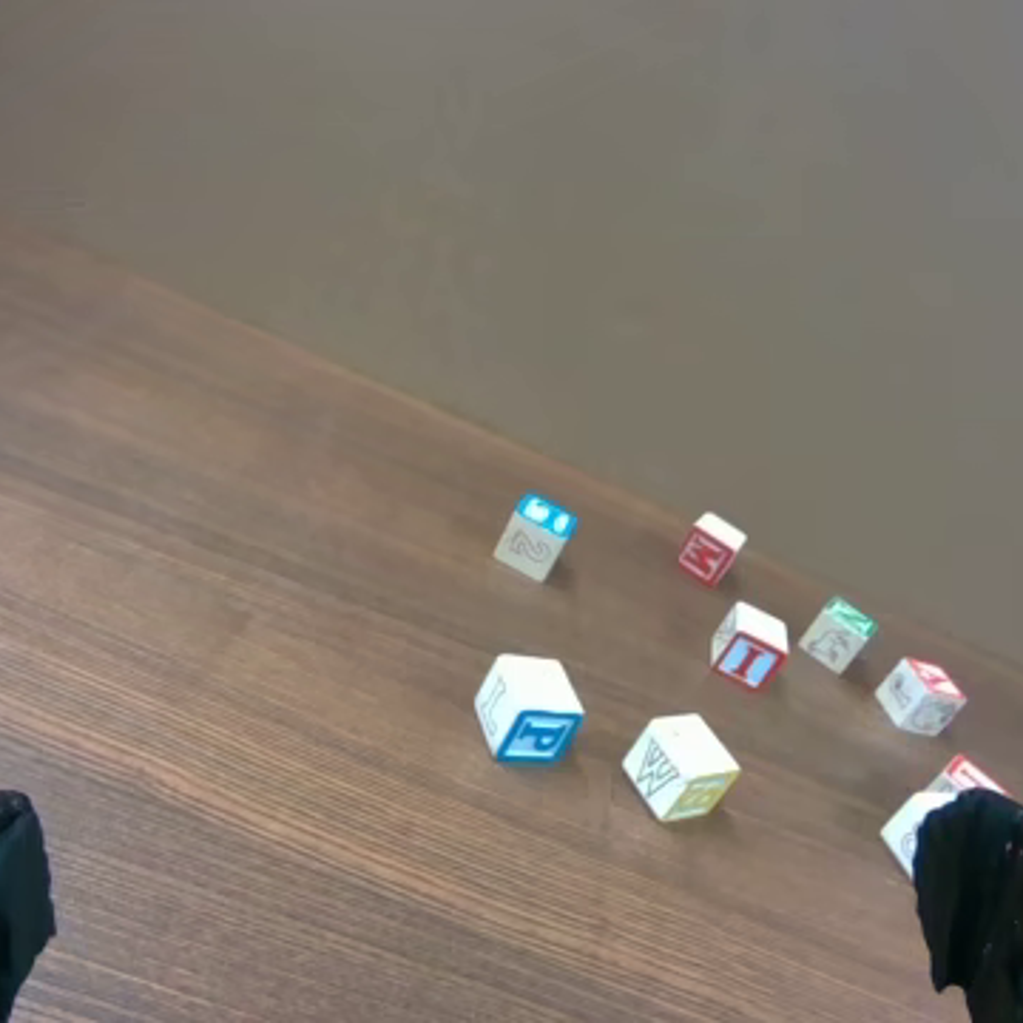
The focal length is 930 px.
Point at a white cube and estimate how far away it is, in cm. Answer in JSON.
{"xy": [677, 762], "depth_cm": 36.6}
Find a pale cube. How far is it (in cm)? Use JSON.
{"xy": [538, 529], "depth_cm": 48.1}
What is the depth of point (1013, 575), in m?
0.641
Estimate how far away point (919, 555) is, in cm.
64.2
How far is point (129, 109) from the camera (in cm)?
56.4
